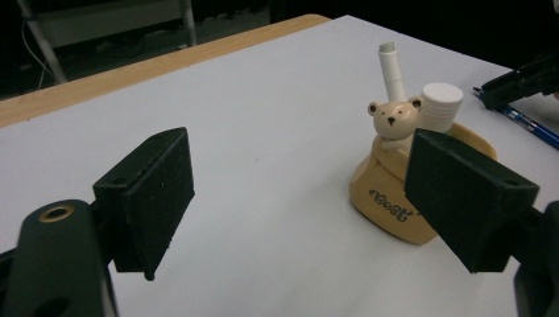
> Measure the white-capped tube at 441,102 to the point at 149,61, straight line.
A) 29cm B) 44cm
B)
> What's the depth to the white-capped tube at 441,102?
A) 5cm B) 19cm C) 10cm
B)
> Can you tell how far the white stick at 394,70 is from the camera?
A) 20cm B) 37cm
A)
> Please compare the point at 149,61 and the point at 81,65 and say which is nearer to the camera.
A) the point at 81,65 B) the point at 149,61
B)
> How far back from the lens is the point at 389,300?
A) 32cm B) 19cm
B)
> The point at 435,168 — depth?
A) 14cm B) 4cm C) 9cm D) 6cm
C)
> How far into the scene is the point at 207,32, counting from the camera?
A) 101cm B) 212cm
B)
